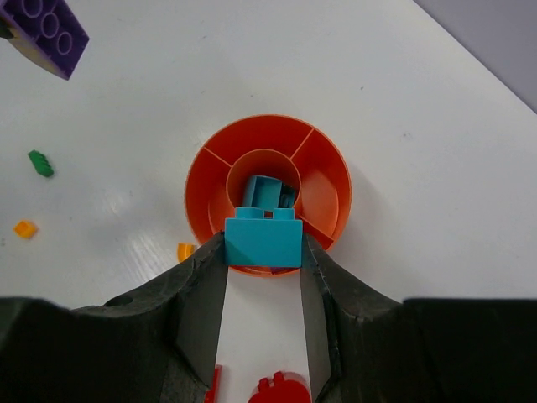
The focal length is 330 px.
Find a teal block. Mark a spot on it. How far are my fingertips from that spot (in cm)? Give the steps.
Where the fingertips would meet: at (263, 240), depth ~ 14.9 cm
Teal block: at (256, 239), depth ~ 13.1 cm
Forward = object depth - fingertip depth = 13.1 - 14.9 = -1.8 cm
Right of the fingertips ~ -0.2 cm
Down from the fingertips ~ -0.3 cm
Distance = sqrt(forward**2 + right**2 + down**2) = sqrt((-1.8)**2 + (-0.2)**2 + (-0.3)**2) = 1.8 cm
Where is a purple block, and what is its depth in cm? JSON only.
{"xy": [49, 35], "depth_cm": 17.2}
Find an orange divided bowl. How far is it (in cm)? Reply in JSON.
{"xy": [312, 170], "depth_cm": 36.0}
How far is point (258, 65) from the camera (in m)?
0.434
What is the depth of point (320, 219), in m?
0.355
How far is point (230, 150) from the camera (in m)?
0.328
